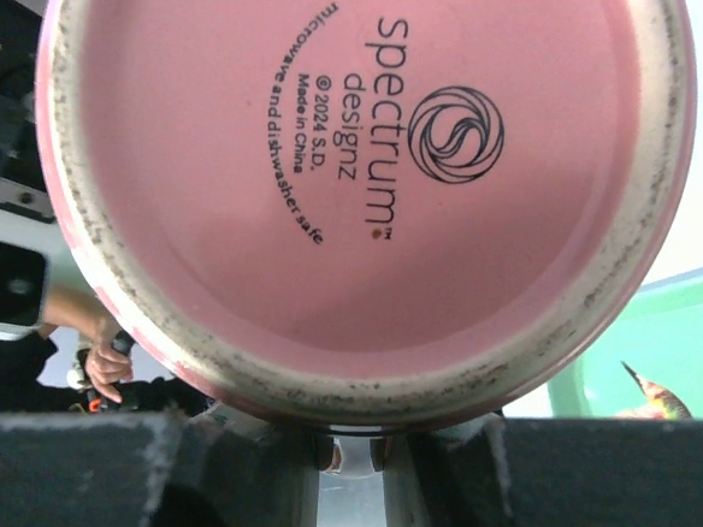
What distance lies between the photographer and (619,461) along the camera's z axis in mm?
32

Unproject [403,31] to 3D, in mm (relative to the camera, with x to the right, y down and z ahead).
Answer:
(6, -28, 58)

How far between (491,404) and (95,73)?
2.53 inches

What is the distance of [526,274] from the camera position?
5.8 centimetres

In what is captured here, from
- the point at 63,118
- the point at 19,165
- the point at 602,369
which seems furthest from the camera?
the point at 602,369

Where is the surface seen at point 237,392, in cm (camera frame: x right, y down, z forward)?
(-1.4, 1.6, 5.9)

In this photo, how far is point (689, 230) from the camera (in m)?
0.245

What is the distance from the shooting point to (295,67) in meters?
0.059

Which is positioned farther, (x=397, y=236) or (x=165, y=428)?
(x=397, y=236)

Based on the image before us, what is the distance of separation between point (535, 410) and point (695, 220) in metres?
0.162

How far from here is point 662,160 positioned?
57 mm

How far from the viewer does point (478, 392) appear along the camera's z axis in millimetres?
58

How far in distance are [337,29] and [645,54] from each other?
38 millimetres

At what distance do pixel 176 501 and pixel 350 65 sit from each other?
50mm

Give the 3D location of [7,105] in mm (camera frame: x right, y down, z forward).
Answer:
(-141, -65, 194)

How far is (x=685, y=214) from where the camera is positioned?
247 millimetres

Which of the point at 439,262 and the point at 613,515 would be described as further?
the point at 439,262

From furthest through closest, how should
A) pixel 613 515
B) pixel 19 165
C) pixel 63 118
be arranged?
pixel 19 165, pixel 63 118, pixel 613 515

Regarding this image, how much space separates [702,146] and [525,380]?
0.836ft

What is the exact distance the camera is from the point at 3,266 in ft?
0.738

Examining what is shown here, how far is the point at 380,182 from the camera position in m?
0.059

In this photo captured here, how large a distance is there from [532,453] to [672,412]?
271 millimetres

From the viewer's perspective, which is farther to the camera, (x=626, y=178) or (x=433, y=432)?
(x=626, y=178)
